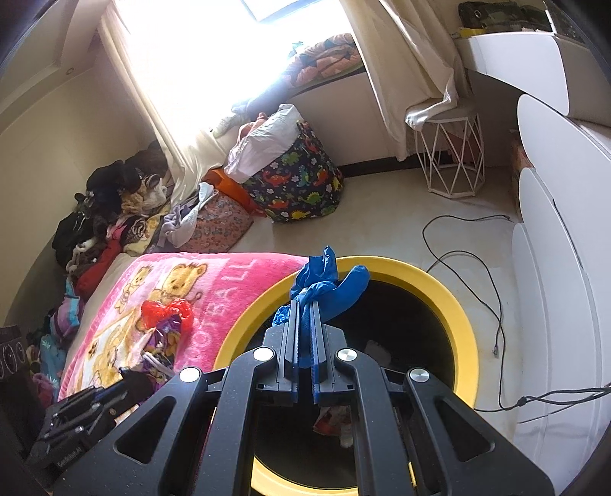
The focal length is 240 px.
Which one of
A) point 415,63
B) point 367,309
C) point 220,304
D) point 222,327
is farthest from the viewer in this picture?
point 415,63

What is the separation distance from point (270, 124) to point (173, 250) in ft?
3.43

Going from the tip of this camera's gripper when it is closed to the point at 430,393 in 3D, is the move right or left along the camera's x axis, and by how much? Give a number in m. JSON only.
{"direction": "right", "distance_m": 0.040}

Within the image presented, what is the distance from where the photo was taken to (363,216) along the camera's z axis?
116.9 cm

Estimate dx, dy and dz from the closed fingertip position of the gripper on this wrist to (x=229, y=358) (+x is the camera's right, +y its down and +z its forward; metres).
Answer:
(-0.089, 0.091, 0.117)

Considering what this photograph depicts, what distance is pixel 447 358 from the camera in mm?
167

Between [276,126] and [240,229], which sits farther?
[240,229]

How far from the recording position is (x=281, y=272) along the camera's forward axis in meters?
0.39

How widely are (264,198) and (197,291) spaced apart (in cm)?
94.8

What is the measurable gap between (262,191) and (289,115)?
437mm

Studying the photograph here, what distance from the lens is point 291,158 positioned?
1.08m

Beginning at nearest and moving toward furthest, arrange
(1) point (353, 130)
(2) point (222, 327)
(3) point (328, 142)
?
(2) point (222, 327), (1) point (353, 130), (3) point (328, 142)

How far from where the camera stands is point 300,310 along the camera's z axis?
0.390 feet

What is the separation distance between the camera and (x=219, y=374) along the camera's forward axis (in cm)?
7.3

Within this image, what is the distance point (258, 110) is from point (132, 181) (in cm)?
108.2

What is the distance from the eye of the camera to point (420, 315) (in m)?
0.22

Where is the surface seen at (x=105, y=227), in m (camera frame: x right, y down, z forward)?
(-1.511, -0.173, 1.296)

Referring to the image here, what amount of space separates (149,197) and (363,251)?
1.60 meters

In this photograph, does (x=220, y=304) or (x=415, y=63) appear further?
(x=415, y=63)

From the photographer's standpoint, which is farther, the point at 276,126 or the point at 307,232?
the point at 307,232

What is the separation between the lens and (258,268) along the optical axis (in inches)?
15.52

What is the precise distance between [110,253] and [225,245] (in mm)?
954

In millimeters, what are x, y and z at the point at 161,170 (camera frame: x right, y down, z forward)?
(-1160, -649, 1576)

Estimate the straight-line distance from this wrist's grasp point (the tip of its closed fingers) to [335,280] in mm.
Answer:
29

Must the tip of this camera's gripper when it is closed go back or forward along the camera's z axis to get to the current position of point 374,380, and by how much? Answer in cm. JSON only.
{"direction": "back", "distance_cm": 6.5}

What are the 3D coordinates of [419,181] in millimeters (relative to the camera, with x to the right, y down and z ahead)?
(638, -381, 1144)

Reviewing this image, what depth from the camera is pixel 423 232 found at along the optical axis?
91.3 centimetres
